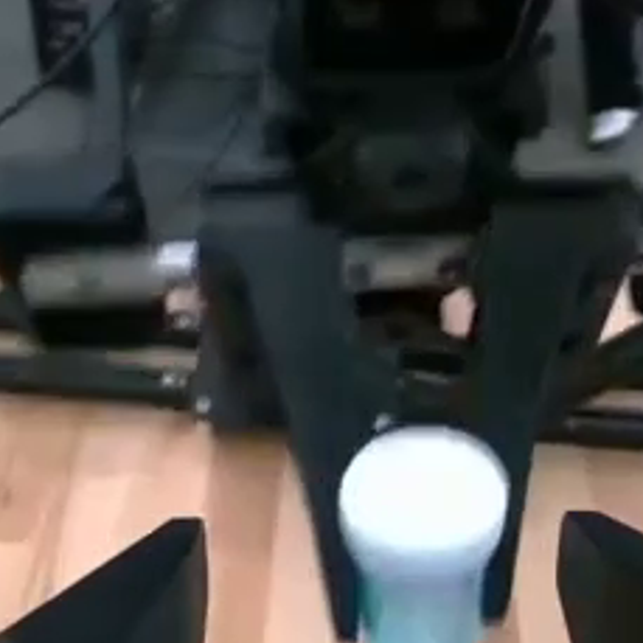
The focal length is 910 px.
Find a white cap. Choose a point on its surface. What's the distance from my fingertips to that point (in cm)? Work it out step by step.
Where the fingertips would meet: pixel (379, 556), depth ≈ 11.0 cm
White cap: pixel (419, 498), depth ≈ 14.3 cm
Ahead = object depth − fingertip depth = 14.3 − 11.0 = 3.3 cm
Right of the fingertips ≈ 1.0 cm
Down from the fingertips ≈ -0.3 cm
Distance = √(ahead² + right² + down²) = √(3.3² + 1.0² + (-0.3)²) = 3.5 cm
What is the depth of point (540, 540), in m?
0.516
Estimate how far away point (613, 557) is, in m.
0.090
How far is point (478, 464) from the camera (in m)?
0.147
